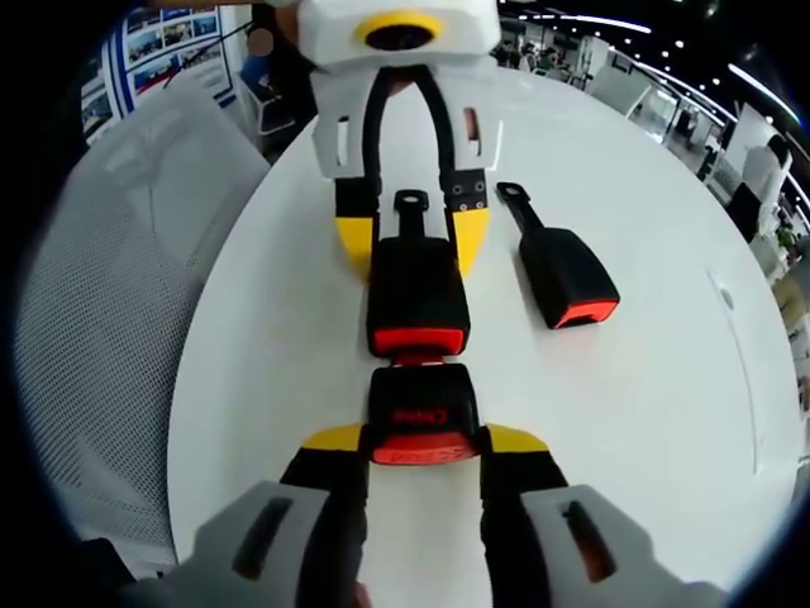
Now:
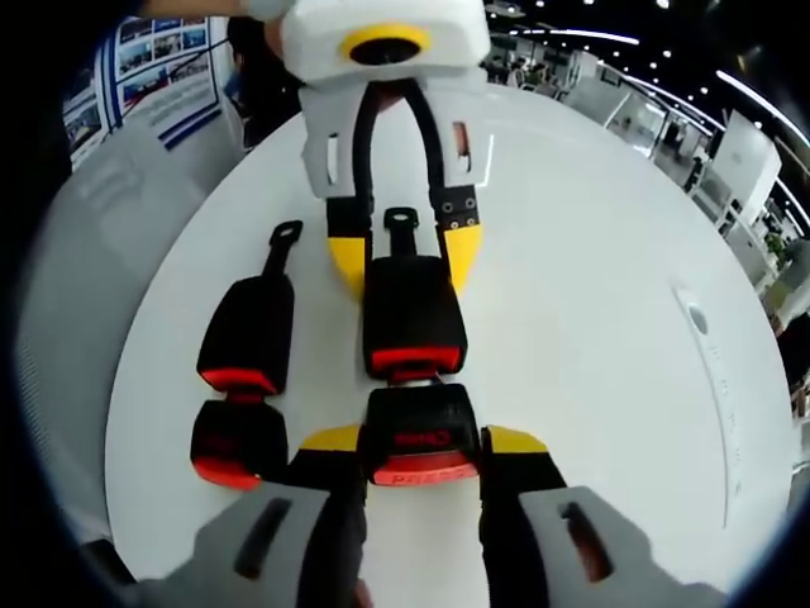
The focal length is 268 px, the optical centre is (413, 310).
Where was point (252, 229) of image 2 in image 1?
hidden
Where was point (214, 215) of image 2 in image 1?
[294, 181]
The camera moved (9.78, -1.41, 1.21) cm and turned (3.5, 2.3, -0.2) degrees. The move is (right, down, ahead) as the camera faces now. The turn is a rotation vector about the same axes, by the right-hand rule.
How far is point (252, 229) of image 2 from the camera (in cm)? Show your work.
Match in image 1: hidden, so can't triangulate
Depth by eye ≈ 21.9 cm
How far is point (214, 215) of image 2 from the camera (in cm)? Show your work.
Match in image 1: (294, 181)
Lens distortion: too large to triangulate
Depth by eye ≈ 24.2 cm
